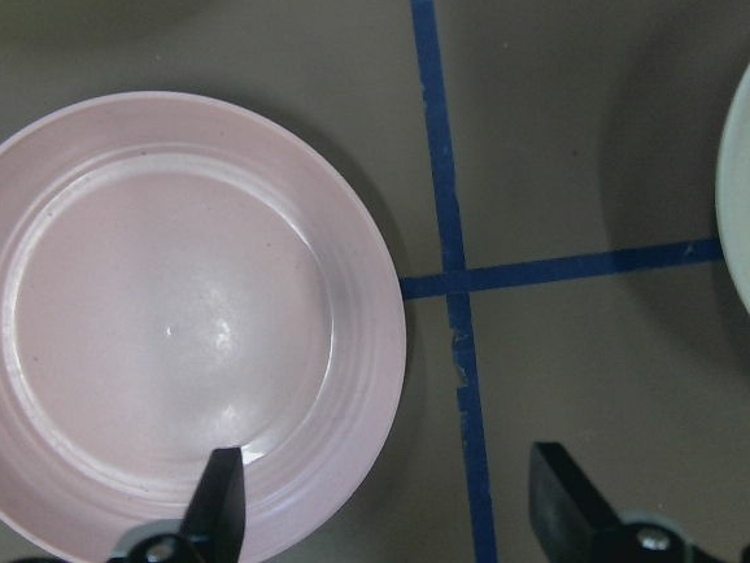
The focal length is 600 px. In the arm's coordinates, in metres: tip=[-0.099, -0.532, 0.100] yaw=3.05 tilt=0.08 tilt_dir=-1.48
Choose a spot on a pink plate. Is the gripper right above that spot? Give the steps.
Pink plate: pixel (157, 283)
Going straight down, the gripper lands at: (373, 382)
Gap right in the picture: about -0.094 m
Gap up in the picture: about 0.044 m
Picture right, in the arm's axes = (cos(yaw), sin(yaw)) = (cos(3.05), sin(3.05)) = (-0.996, 0.091)
Picture up, in the arm's axes = (-sin(yaw), cos(yaw)) = (-0.091, -0.996)
Move = gap right * picture right + gap up * picture up = -0.094 * (-0.996, 0.091) + 0.044 * (-0.091, -0.996) = (0.090, -0.052) m
Goal = tip + move = (-0.099, -0.532) + (0.090, -0.052) = (-0.009, -0.584) m
Length of the move = sqrt(0.090^2 + (-0.052)^2) = 0.104 m
Lined up (within 0.02 m)? 0.104 >= 0.02, so no
